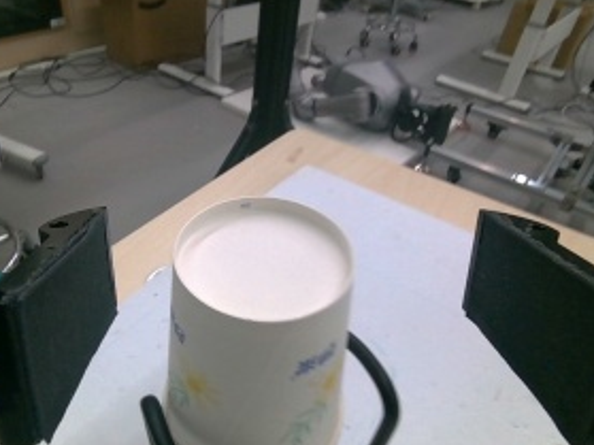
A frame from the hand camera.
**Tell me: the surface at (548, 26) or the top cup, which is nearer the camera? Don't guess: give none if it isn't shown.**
the top cup

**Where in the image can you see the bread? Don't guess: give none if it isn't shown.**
none

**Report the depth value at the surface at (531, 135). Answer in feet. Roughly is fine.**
7 ft

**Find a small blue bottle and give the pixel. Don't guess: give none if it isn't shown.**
none

